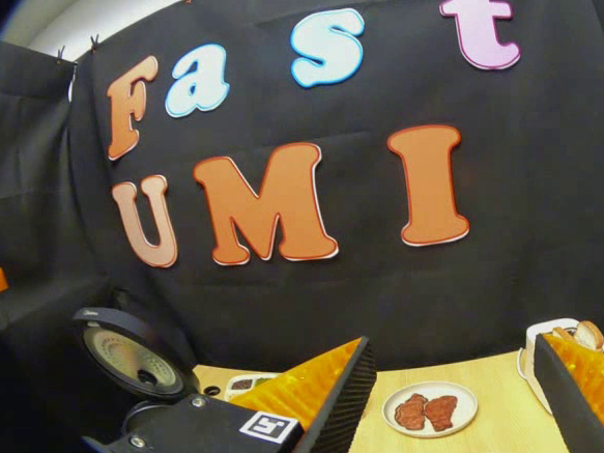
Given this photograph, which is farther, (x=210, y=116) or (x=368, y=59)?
(x=210, y=116)

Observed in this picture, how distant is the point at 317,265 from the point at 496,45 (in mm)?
750

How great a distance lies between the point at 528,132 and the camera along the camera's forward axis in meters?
0.597

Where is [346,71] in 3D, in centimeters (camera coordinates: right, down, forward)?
(7.6, -40.0, 68.9)

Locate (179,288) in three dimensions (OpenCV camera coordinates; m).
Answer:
(-0.391, 0.211, 0.959)

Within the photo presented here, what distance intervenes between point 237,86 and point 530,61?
0.739 m

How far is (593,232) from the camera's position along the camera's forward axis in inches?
23.32

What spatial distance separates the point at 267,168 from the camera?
2.566 ft

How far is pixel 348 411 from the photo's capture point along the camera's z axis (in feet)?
0.360

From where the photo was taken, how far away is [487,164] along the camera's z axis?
2.115 feet

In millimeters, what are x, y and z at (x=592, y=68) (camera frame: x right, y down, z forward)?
(685, -461, 502)

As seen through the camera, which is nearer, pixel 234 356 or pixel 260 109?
pixel 260 109

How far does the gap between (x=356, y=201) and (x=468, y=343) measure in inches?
20.26

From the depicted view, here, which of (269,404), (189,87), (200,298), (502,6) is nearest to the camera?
(269,404)

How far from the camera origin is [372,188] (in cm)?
72.8

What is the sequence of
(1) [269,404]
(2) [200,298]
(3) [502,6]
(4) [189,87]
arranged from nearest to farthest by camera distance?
(1) [269,404]
(3) [502,6]
(4) [189,87]
(2) [200,298]

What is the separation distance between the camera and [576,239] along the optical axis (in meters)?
0.611

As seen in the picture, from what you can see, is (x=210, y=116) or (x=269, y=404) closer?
(x=269, y=404)

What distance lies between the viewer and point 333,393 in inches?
4.28

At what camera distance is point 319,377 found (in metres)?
0.121

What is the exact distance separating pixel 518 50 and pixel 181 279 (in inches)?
45.16

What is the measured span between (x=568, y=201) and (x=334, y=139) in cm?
59.4

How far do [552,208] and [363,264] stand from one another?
489 millimetres
